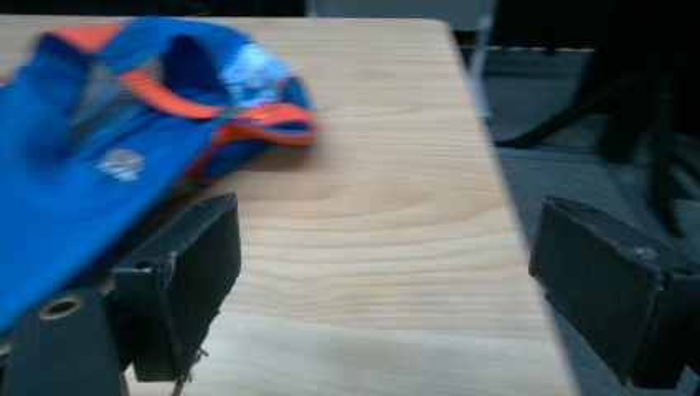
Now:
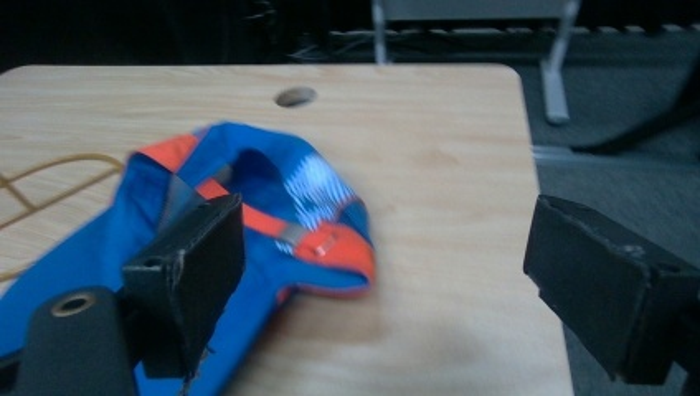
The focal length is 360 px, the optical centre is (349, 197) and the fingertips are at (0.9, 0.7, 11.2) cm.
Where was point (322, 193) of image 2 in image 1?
[262, 74]
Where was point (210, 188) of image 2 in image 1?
[136, 76]
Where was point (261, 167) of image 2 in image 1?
[194, 60]
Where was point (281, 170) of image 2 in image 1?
[215, 63]
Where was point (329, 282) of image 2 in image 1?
[270, 131]
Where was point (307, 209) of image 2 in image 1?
[244, 97]
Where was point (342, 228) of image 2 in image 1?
[282, 103]
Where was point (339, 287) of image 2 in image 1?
[281, 133]
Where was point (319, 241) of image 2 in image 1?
[257, 113]
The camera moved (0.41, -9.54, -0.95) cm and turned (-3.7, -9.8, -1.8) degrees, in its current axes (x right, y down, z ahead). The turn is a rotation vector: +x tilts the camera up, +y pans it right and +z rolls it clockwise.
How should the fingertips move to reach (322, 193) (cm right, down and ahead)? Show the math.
In image 1: (262, 74)
Lens distortion: small
With the camera's turn undone = (262, 74) rotated by (3.7, 9.8, 1.8) degrees = (328, 49)
Disparity in y = 49 − 193 = -144 px
Pixels from centre = 49 − 197 = -148 px
Depth = (focal length × move down − pixels from centre × move ahead) ÷ disparity = (360 × (-9.54) − (-148) × (-0.95)) ÷ (-144) = (-3434.4 − 140.6) ÷ (-144) = -3575 ÷ (-144) = 24.8 cm
Right of the camera = (x − centre x) × depth ÷ focal length = (322 − 349) × 24.8 ÷ 360 = -1.9 cm
Down from the camera = (y − centre y) × depth ÷ focal length = (193 − 197) × 24.8 ÷ 360 = -0.3 cm
Offset = (right, down, depth) − fingertips = (-1.9, -0.3, 24.8) − (0.9, 0.7, 11.2) = (-2.8, -1.0, 13.6) cm
Between the fingers? no
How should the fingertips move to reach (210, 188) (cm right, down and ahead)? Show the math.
In image 1: (136, 76)
Lens distortion: small
With the camera's turn undone = (136, 76) rotated by (3.7, 9.8, 1.8) degrees = (212, 55)
Disparity in y = 55 − 188 = -133 px
Pixels from centre = 55 − 197 = -142 px
Depth = (focal length × move down − pixels from centre × move ahead) ÷ disparity = (360 × (-9.54) − (-142) × (-0.95)) ÷ (-133) = (-3434.4 − 134.9) ÷ (-133) = -3569.3 ÷ (-133) = 26.8 cm
Right of the camera = (x − centre x) × depth ÷ focal length = (210 − 349) × 26.8 ÷ 360 = -10.3 cm
Down from the camera = (y − centre y) × depth ÷ focal length = (188 − 197) × 26.8 ÷ 360 = -0.7 cm
Offset = (right, down, depth) − fingertips = (-10.3, -0.7, 26.8) − (0.9, 0.7, 11.2) = (-11.2, -1.4, 15.6) cm
Between the fingers? no
